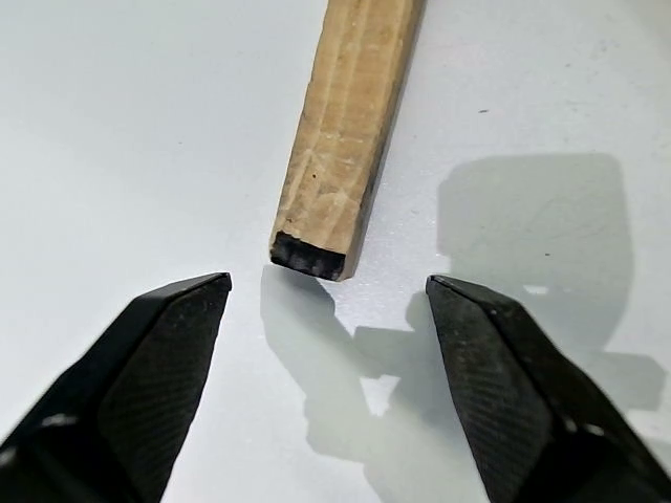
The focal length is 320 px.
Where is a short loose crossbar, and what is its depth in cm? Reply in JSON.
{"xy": [341, 135], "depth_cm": 9.9}
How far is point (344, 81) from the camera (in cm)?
9.8
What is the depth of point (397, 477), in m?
0.11
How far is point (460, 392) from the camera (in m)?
0.08
